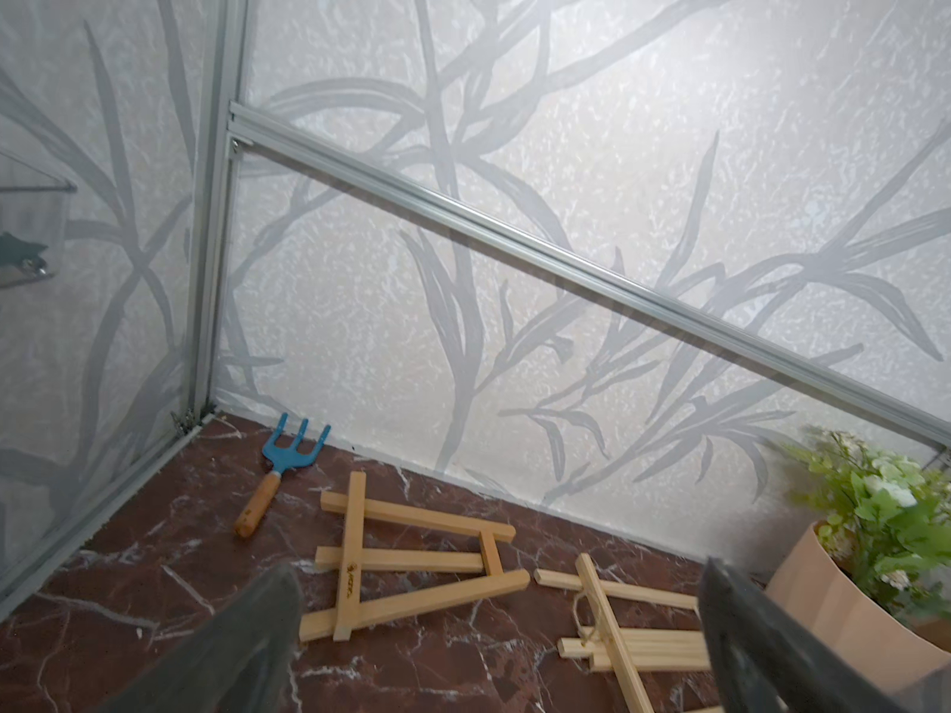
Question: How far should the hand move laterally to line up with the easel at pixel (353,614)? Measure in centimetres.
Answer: 14.2 to the left

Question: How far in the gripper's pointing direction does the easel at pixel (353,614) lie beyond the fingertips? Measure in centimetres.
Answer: 18.6

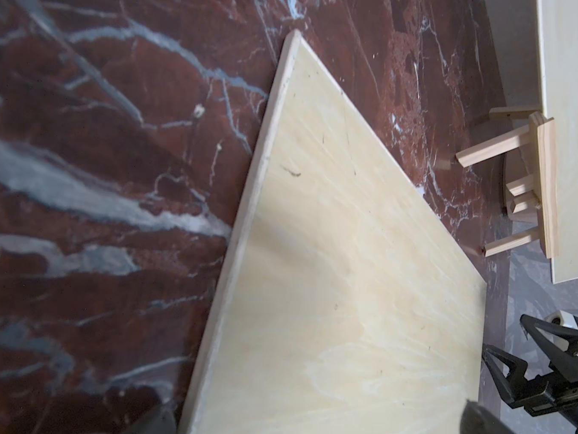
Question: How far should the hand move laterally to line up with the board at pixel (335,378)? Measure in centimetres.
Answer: 1.1 to the right

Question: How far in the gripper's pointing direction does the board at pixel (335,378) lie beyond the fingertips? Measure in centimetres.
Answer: 5.1

